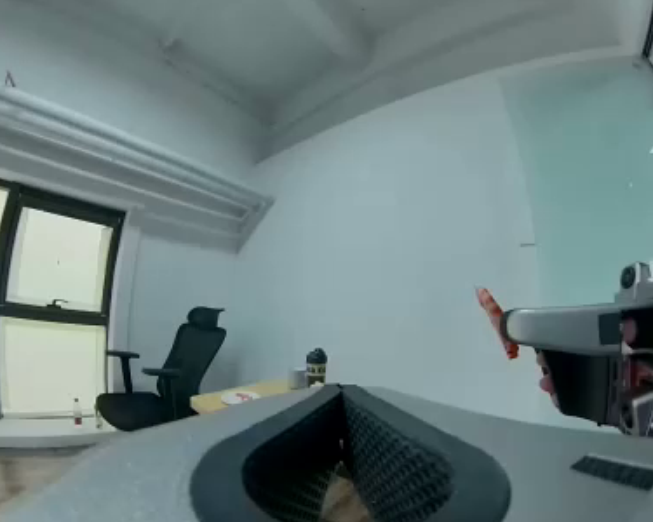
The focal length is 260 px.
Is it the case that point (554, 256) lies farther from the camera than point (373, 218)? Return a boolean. False
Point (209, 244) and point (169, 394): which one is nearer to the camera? Point (169, 394).
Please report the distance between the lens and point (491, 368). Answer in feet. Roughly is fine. 3 feet.
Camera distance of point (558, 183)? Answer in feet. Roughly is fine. 3 feet.
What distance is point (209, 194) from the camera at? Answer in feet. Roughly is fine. 7 feet.
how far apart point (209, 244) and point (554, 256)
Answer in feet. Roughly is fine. 8 feet.
